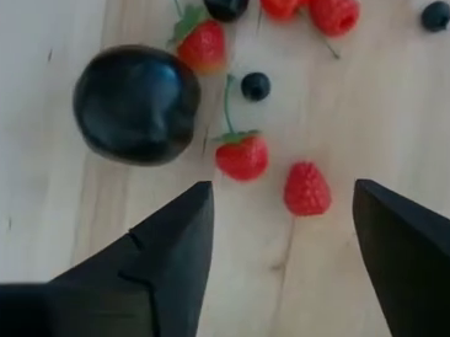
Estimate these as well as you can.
Which way, left or right, should the red raspberry be pushed, as seen from the camera, to bring it to the middle of the picture?
left

Explaining to a person looking back at the camera: is the dark round fruit at (137,106) on their left or right relative to the red raspberry?
right

Which of the two gets the smaller horizontal pixel coordinate, the dark round fruit at (137,106) or the strawberry at (241,156)?
the dark round fruit

